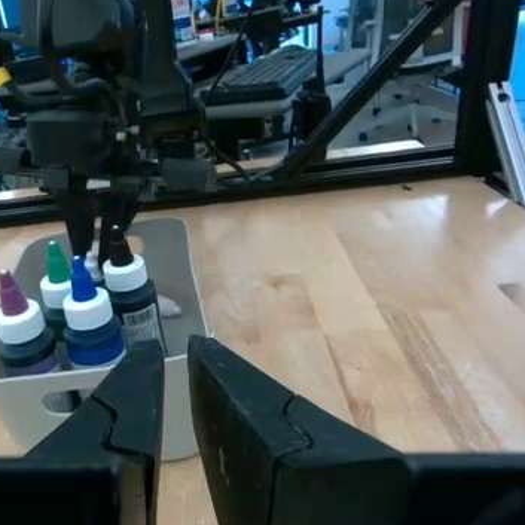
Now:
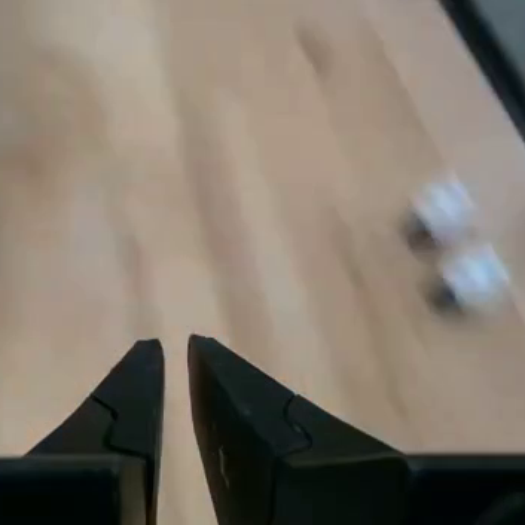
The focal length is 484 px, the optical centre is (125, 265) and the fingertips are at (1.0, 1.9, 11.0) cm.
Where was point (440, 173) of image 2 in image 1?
out of view
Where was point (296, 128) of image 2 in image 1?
[501, 334]
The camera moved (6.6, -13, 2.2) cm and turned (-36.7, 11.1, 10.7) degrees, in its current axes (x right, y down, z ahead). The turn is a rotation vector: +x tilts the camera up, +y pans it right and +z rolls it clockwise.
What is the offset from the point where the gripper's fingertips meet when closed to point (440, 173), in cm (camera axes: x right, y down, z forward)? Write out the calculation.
In image 1: out of view, so can't triangulate
Depth by eye ~ 27.5 cm
Right of the camera ~ 18.2 cm
Down from the camera ~ -5.3 cm
From the fingertips = (right, down, depth) - fingertips = (18.2, -5.3, 27.5) - (1.0, 1.9, 11.0) = (17.2, -7.2, 16.5) cm
Between the fingers? no
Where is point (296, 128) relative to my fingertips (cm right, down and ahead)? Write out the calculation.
In image 1: (501, 334)
Lens distortion: small
Without the rotation = (501, 334) rotated by (36.7, -11.1, -10.7) degrees = (391, -56)
Parallax in y = -56 - 128 = -184 px
Pixels from centre = -56 - 265 = -321 px
Depth = (focal length * move down - pixels from centre * move ahead) / parallax = (484 * (-13) - (-321) * 2.2) / (-184) = (-6292 - (-706.2)) / (-184) = -5585.8 / (-184) = 30.4 cm
Right of the camera ~ 10.8 cm
Down from the camera ~ -8.7 cm
From the fingertips = (right, down, depth) - fingertips = (10.8, -8.7, 30.4) - (1.0, 1.9, 11.0) = (9.8, -10.6, 19.4) cm
Between the fingers? no
